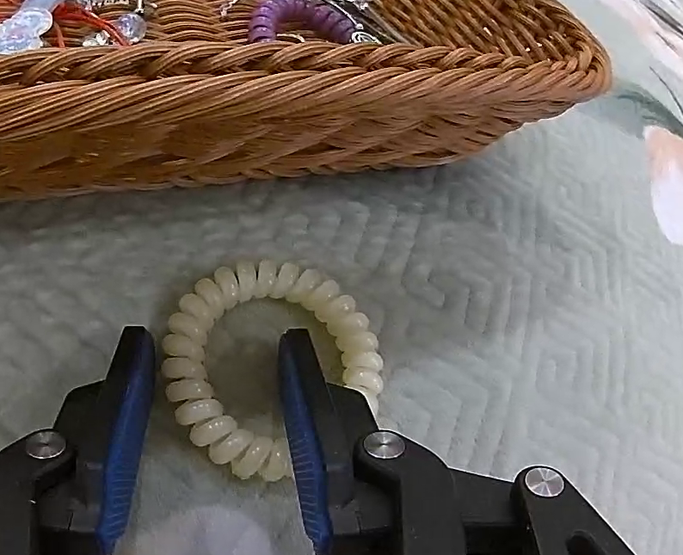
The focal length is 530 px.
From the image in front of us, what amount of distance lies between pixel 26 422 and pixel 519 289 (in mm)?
154

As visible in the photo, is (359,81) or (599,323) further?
(599,323)

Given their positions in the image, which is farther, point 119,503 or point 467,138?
point 467,138

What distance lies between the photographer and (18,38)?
114 mm

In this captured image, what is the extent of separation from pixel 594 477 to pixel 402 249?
98 mm

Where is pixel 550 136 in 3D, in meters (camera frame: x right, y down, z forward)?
(0.106, -0.065, 0.243)

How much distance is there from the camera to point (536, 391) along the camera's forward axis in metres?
0.16

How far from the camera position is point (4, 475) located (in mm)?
66

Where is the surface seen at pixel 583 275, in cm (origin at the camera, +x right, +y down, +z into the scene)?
(9.6, 0.2, 19.5)

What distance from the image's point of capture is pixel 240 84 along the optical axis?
0.09 meters

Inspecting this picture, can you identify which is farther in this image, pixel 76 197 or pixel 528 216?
pixel 528 216

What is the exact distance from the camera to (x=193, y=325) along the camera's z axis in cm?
12.1

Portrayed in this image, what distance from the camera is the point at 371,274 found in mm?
157

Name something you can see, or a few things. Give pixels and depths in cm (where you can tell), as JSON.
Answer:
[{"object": "cream spiral hair tie", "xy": [233, 286]}, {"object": "brown wicker basket", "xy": [104, 109], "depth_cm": 7.7}, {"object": "purple spiral tie", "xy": [304, 15]}]

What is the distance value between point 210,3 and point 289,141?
88 mm

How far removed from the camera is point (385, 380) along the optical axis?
0.14 metres

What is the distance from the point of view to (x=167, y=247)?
0.14 meters

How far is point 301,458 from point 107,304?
65 mm
